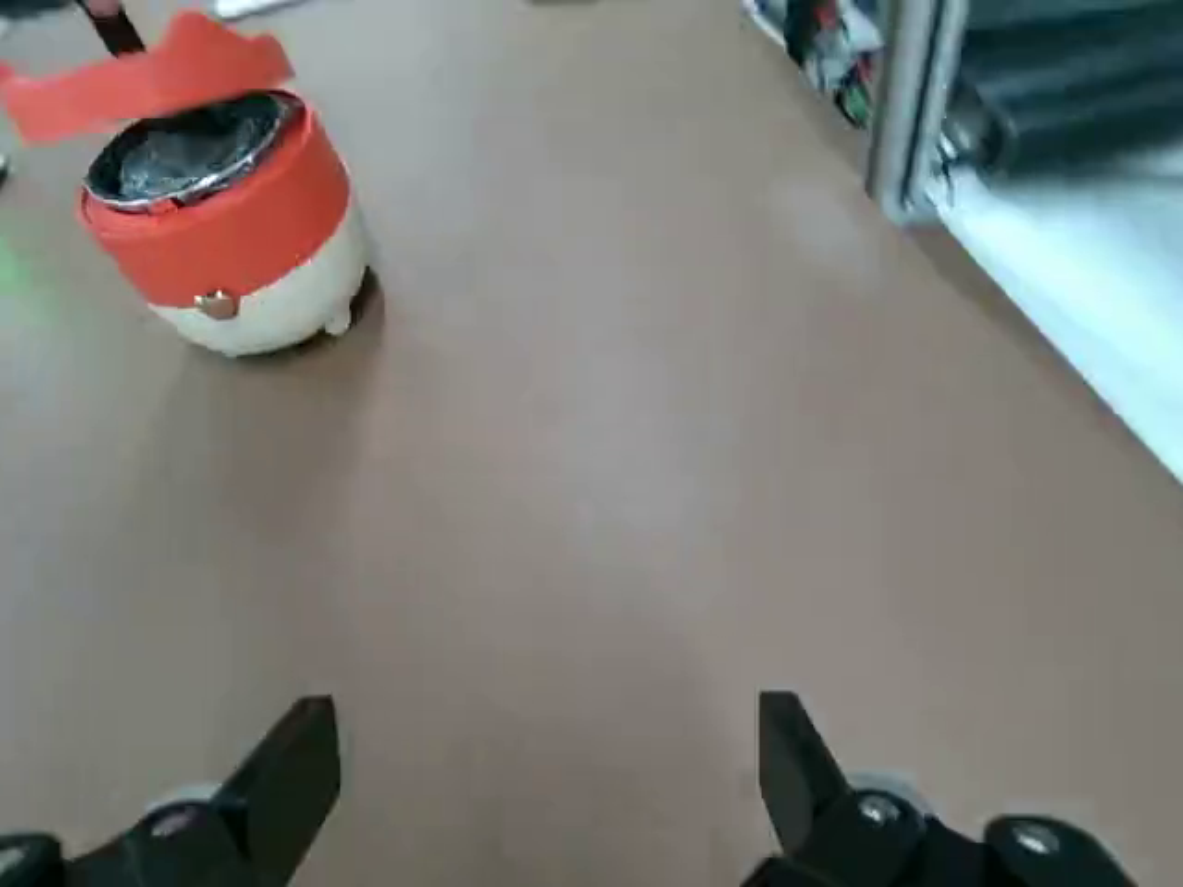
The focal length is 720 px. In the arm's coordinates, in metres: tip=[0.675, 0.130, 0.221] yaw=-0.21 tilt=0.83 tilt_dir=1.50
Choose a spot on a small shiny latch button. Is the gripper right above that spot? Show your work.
Small shiny latch button: pixel (219, 305)
Where the gripper would land: (649, 874)
Gap right in the picture ≈ -0.269 m
Gap up in the picture ≈ 0.329 m
Picture right, in the arm's axes = (cos(yaw), sin(yaw)) = (cos(-0.21), sin(-0.21)) = (0.978, -0.208)
Picture up, in the arm's axes = (-sin(yaw), cos(yaw)) = (0.208, 0.978)
Move = gap right × picture right + gap up × picture up = -0.269 × (0.978, -0.208) + 0.329 × (0.208, 0.978) = (-0.195, 0.378) m
Goal = tip + move = (0.675, 0.130) + (-0.195, 0.378) = (0.480, 0.508) m
Distance to move = √((-0.195)² + 0.378²) = 0.425 m
Lined up (within 0.02 m)? 0.425 ≥ 0.02, so no
